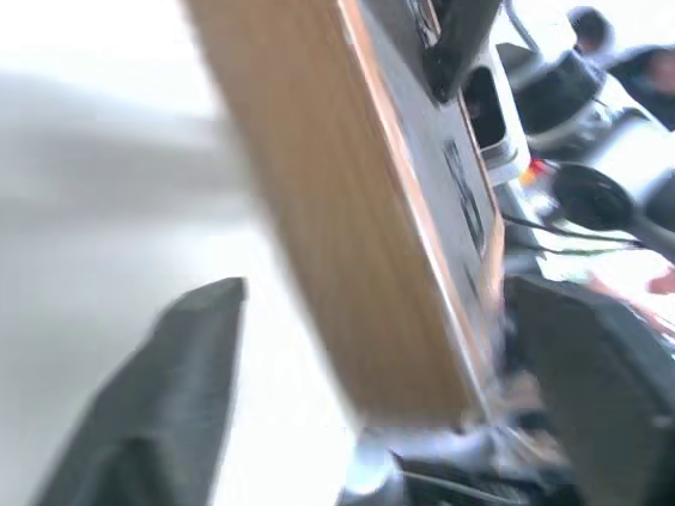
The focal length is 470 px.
Q1. Depth estimate for the spot at (435,300), please. [mm]
A1. 85

Q2. Depth estimate for the spot at (650,139), please. [mm]
A2. 308

Q3. Depth estimate for the spot at (484,385), please. [mm]
A3. 91

